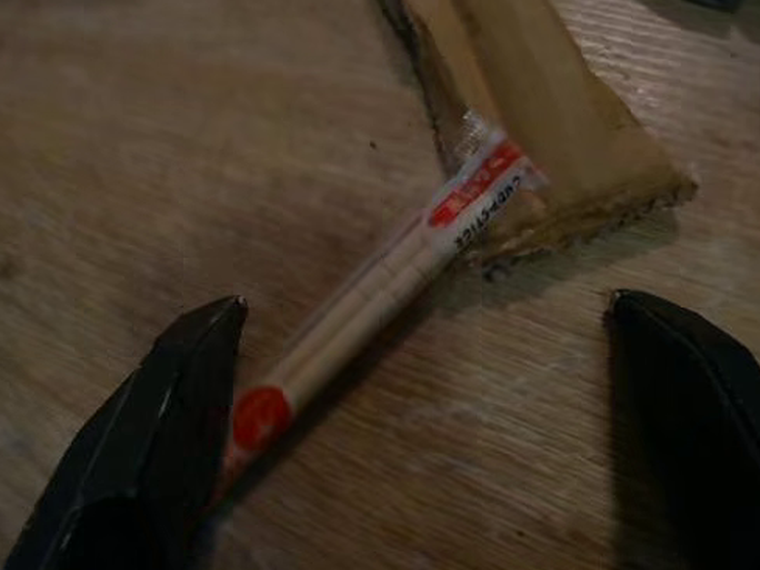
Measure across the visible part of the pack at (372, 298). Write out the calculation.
Physical span ≈ 6.4 cm
Opposite edges: (228, 443), (519, 152)
Apparent span = sqrt((519 - 228)^2 + (443 - 152)^2) = 412 px
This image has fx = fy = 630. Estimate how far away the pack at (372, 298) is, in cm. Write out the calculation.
Distance from the camera = focal length * physical span / apparent span = 630 * 6.4 / 412 = 9.8 cm
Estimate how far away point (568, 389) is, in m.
0.100
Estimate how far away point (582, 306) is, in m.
0.106
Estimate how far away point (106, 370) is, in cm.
11.4
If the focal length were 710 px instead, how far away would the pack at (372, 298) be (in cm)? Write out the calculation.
Distance from the camera = focal length * physical span / apparent span = 710 * 6.4 / 412 = 11.0 cm
